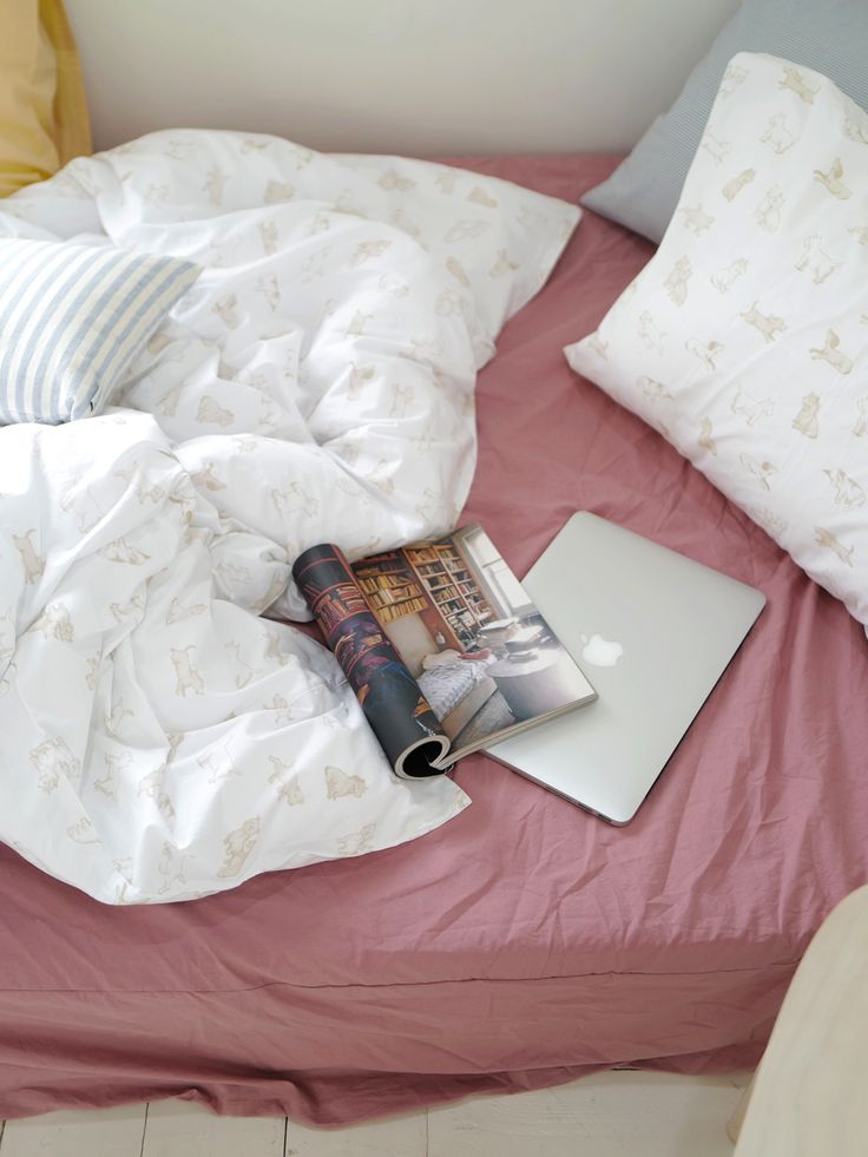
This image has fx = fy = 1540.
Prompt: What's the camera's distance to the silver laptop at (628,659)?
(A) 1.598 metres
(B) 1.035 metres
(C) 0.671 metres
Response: A

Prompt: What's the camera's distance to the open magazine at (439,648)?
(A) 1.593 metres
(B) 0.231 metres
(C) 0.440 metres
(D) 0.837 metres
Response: A

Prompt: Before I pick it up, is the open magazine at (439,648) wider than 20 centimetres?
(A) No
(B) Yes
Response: B

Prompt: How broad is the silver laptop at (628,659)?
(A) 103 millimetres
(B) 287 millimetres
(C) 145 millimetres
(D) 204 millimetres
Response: B

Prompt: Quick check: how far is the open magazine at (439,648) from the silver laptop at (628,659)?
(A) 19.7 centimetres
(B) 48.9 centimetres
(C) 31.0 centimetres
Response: A

